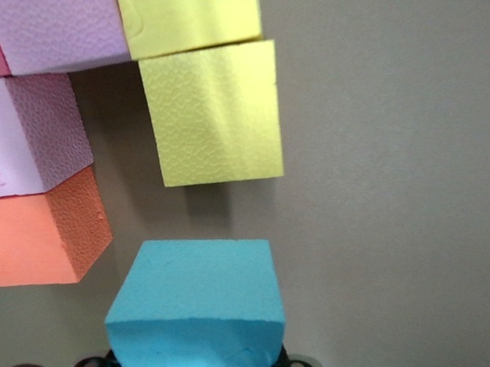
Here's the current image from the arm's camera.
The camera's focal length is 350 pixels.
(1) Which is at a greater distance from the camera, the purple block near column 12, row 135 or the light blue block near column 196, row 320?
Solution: The purple block is further.
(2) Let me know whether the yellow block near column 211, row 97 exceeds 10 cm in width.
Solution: No
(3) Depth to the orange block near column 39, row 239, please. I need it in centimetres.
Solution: I'd say 20.2 cm.
